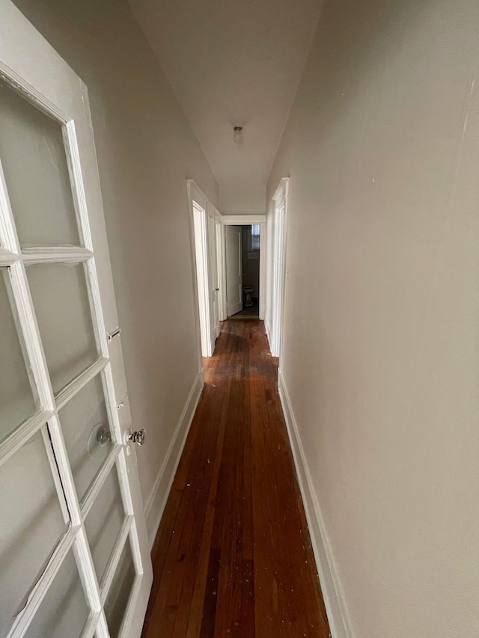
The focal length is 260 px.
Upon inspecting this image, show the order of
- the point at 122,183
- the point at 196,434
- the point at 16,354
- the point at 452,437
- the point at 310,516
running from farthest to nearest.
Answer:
the point at 196,434
the point at 310,516
the point at 122,183
the point at 16,354
the point at 452,437

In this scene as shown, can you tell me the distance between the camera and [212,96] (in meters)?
1.93

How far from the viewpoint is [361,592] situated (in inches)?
32.8

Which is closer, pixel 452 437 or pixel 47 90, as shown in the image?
pixel 452 437

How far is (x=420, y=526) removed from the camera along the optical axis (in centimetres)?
55

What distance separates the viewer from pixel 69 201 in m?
0.74

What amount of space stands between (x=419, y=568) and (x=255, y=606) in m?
0.95

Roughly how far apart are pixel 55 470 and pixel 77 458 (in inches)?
5.0

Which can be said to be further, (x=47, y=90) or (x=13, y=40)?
(x=47, y=90)

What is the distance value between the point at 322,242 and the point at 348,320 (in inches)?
20.1

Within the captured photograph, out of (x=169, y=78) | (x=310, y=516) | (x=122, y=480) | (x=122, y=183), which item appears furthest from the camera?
(x=169, y=78)

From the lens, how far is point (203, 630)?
3.44 ft

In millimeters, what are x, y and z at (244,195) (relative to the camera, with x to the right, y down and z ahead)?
(88, -2244, 4695)

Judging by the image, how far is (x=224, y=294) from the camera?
16.5 feet

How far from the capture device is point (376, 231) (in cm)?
74

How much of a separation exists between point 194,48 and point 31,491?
213 cm

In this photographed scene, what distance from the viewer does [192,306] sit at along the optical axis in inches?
94.9

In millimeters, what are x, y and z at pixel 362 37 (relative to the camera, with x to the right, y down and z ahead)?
(394, -902, 826)

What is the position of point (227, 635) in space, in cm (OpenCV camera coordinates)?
(-5, 127, 103)

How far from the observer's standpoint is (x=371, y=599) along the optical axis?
77 centimetres

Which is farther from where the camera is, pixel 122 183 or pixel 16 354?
pixel 122 183

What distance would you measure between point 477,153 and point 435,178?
9 centimetres

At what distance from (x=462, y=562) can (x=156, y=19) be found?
220 centimetres
